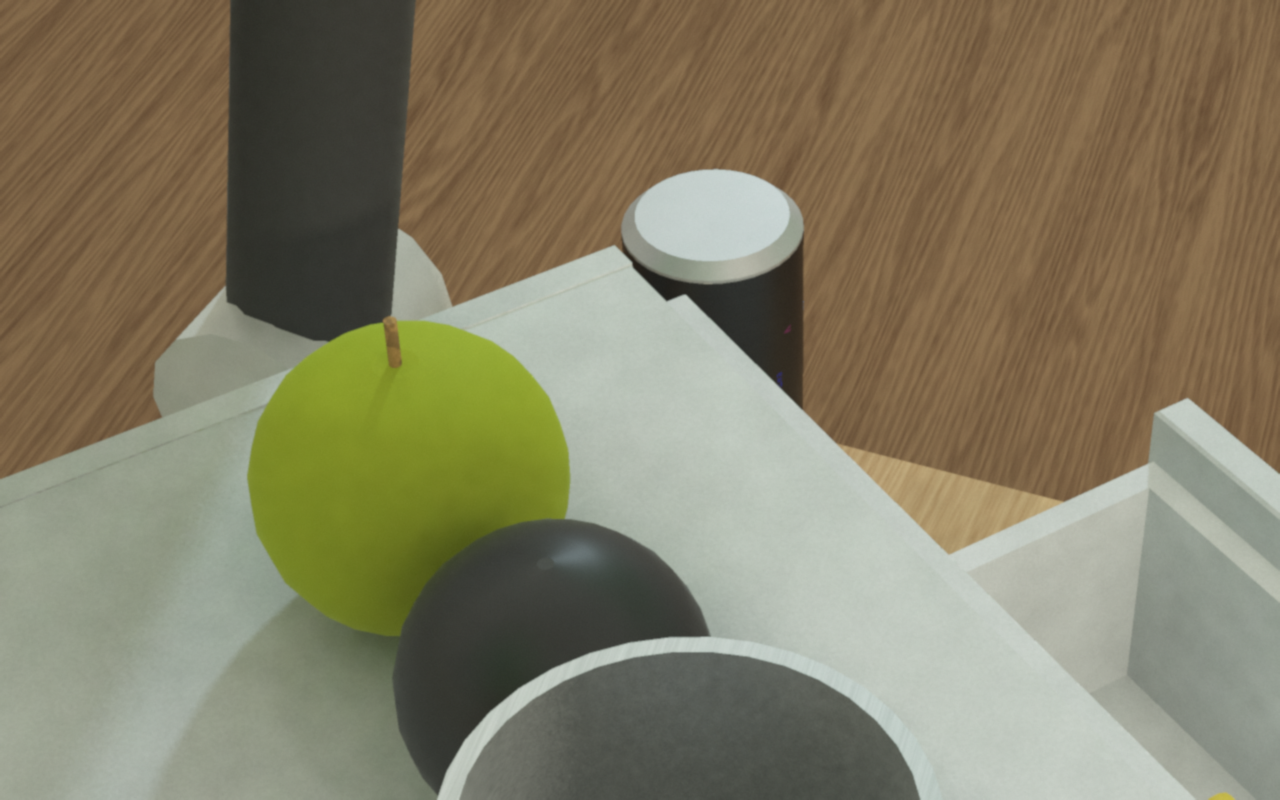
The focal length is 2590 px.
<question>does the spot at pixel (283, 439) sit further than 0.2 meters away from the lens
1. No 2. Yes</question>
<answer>2. Yes</answer>
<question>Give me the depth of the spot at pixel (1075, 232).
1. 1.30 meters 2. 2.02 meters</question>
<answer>2. 2.02 meters</answer>
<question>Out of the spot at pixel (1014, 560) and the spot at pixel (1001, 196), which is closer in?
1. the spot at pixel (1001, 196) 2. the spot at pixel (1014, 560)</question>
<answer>2. the spot at pixel (1014, 560)</answer>
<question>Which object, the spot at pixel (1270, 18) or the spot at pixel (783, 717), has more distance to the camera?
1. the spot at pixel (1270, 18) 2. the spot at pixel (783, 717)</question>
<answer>1. the spot at pixel (1270, 18)</answer>
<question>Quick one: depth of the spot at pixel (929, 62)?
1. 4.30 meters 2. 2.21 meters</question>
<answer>2. 2.21 meters</answer>
